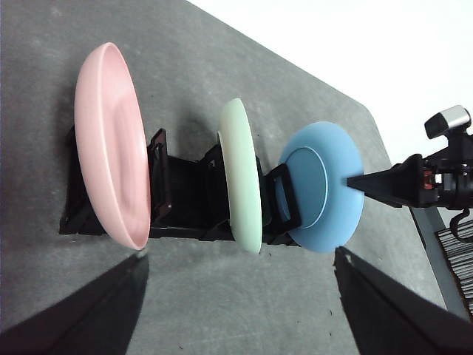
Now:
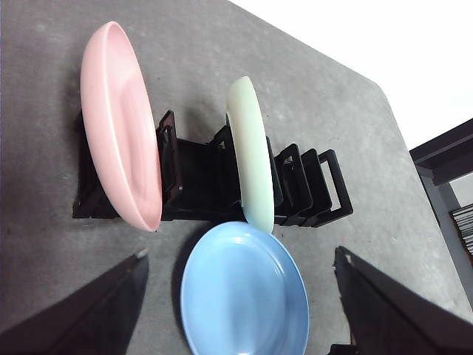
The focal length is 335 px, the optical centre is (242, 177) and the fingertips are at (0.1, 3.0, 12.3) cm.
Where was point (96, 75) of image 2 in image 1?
[91, 95]
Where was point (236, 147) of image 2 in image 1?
[226, 166]
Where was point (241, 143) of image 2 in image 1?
[231, 163]
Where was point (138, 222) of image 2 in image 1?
[125, 240]
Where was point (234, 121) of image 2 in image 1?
[225, 141]
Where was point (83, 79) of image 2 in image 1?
[78, 97]
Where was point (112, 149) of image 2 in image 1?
[103, 168]
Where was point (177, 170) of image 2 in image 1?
[167, 188]
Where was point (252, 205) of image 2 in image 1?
[240, 224]
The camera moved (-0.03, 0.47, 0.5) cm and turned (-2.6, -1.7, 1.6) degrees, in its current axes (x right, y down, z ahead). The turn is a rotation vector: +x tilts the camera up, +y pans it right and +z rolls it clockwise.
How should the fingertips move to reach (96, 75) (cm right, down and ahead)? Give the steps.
Match in image 1: (91, 95)
Lens distortion: small
Corrected for the turn = (91, 95) rotated by (2.6, 1.7, -1.6) degrees = (99, 84)
Parallax in y = 84 - 75 = 9 px, too small to triangulate
Estimated depth ≈ 24.6 cm
Right of the camera = (x - centre x) × depth / focal length = (96 - 242) × 24.6 / 335 = -10.7 cm
Down from the camera = (y - centre y) × depth / focal length = (75 - 177) × 24.6 / 335 = -7.5 cm
From the fingertips = (right, down, depth) - fingertips = (-10.7, -7.5, 24.6) - (0.1, 3.0, 12.3) = (-10.8, -10.5, 12.3) cm
If I closed now, would that point be between the fingertips? no
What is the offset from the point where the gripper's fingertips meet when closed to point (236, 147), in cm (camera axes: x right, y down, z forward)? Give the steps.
Match in image 1: (226, 166)
Lens distortion: small
Corrected for the turn = (226, 166) rotated by (2.6, 1.7, -1.6) degrees = (235, 151)
Parallax in y = 151 - 147 = 4 px, too small to triangulate
Estimated depth ≈ 36.9 cm
Right of the camera = (x - centre x) × depth / focal length = (236 - 242) × 36.9 / 335 = -0.7 cm
Down from the camera = (y - centre y) × depth / focal length = (147 - 177) × 36.9 / 335 = -3.3 cm
From the fingertips = (right, down, depth) - fingertips = (-0.7, -3.3, 36.9) - (0.1, 3.0, 12.3) = (-0.8, -6.3, 24.6) cm
If I closed now, would that point be between the fingertips? no
